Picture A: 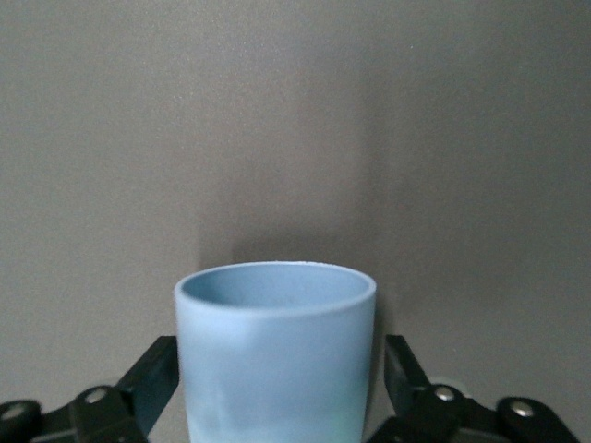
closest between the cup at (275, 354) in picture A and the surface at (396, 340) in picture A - The cup at (275, 354) in picture A
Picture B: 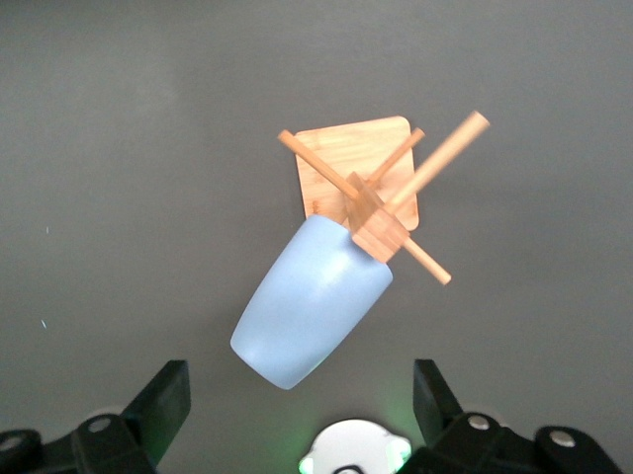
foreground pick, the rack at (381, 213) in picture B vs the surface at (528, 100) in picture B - The rack at (381, 213) in picture B
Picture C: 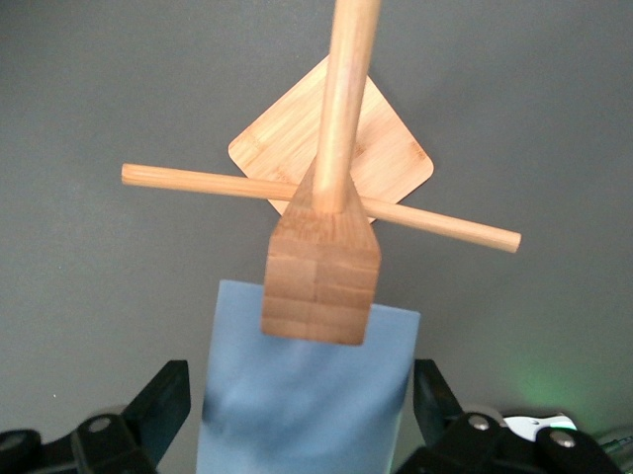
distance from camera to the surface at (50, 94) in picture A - 7.4 inches
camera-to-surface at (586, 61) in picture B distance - 19.7 inches
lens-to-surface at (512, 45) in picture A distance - 6.9 inches
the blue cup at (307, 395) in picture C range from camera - 4.7 inches
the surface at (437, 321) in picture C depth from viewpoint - 18.1 inches
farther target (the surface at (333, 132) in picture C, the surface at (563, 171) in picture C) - The surface at (563, 171) in picture C
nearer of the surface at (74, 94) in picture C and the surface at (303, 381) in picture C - The surface at (303, 381) in picture C
